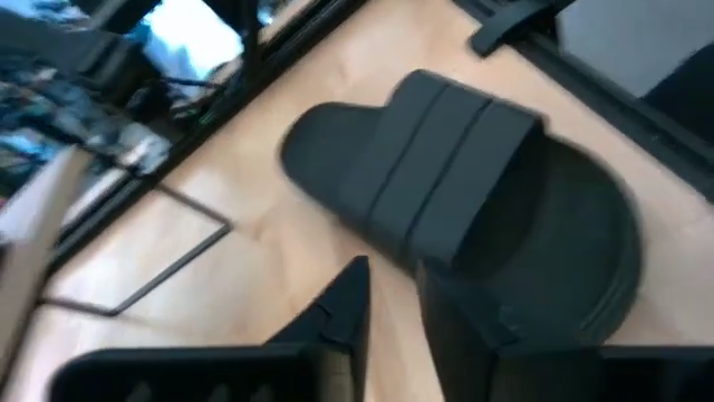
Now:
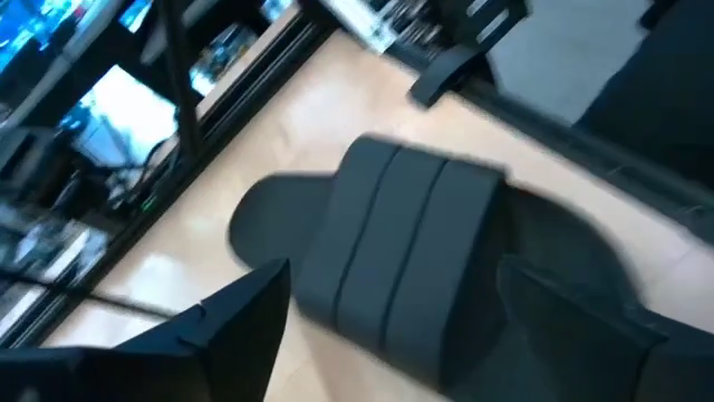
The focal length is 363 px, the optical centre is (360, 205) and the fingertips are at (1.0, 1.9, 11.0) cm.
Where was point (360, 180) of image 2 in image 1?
[407, 111]
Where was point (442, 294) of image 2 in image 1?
[462, 218]
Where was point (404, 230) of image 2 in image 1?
[439, 159]
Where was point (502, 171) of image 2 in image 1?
[539, 119]
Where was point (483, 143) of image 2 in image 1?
[530, 95]
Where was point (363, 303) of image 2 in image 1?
[391, 219]
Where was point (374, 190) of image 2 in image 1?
[418, 120]
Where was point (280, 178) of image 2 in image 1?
[333, 107]
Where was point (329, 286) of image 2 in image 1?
[364, 200]
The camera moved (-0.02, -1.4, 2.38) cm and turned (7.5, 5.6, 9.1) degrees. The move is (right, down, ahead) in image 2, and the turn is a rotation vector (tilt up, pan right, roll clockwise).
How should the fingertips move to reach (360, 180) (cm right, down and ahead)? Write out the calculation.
In image 1: (407, 111)
Lens distortion: small
Without the rotation = (407, 111) rotated by (-7.5, -5.6, -9.1) degrees = (359, 157)
Disparity in y = 157 - 180 = -23 px
Pixels from centre = 157 - 205 = -48 px
Depth = (focal length × move down - pixels from centre × move ahead) / disparity = (363 × (-1.4) - (-48) × 2.38) / (-23) = (-508.2 - (-114.24)) / (-23) = -393.96 / (-23) = 17.1 cm
Right of the camera = (x - centre x) × depth / focal length = (360 - 360) × 17.1 / 363 = 0.0 cm
Down from the camera = (y - centre y) × depth / focal length = (180 - 205) × 17.1 / 363 = -1.2 cm
From the fingertips = (right, down, depth) - fingertips = (0.0, -1.2, 17.1) - (1.0, 1.9, 11.0) = (-1.0, -3.1, 6.1) cm
Between the fingers? no
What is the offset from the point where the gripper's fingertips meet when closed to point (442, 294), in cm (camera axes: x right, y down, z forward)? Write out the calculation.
In image 1: (462, 218)
Lens distortion: small
Without the rotation = (462, 218) rotated by (-7.5, -5.6, -9.1) degrees = (430, 252)
Disparity in y = 252 - 294 = -42 px
Pixels from centre = 252 - 205 = 47 px
Depth = (focal length × move down - pixels from centre × move ahead) / disparity = (363 × (-1.4) - 47 × 2.38) / (-42) = (-508.2 - 111.86) / (-42) = -620.06 / (-42) = 14.8 cm
Right of the camera = (x - centre x) × depth / focal length = (442 - 360) × 14.8 / 363 = 3.3 cm
Down from the camera = (y - centre y) × depth / focal length = (294 - 205) × 14.8 / 363 = 3.6 cm
From the fingertips = (right, down, depth) - fingertips = (3.3, 3.6, 14.8) - (1.0, 1.9, 11.0) = (2.3, 1.7, 3.8) cm
Between the fingers? no
